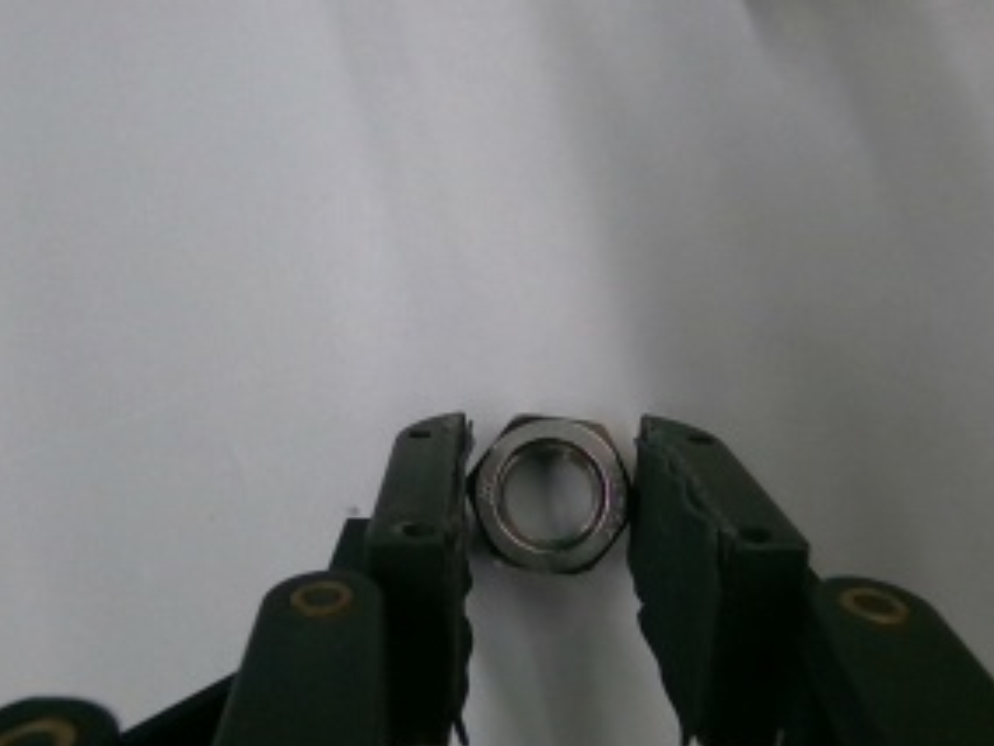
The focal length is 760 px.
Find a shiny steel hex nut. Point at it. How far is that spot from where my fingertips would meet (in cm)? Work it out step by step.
Where the fingertips would meet: at (535, 464), depth ≈ 11.2 cm
Shiny steel hex nut: at (533, 436), depth ≈ 9.2 cm
Ahead = object depth - fingertip depth = 9.2 - 11.2 = -2.0 cm
Right of the fingertips ≈ -0.2 cm
Down from the fingertips ≈ -0.5 cm
Straight-line distance = √(ahead² + right² + down²) = √((-2.0)² + (-0.2)² + (-0.5)²) = 2.1 cm
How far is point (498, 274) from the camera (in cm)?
11.9
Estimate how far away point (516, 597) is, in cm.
11.1
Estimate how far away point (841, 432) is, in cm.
11.2
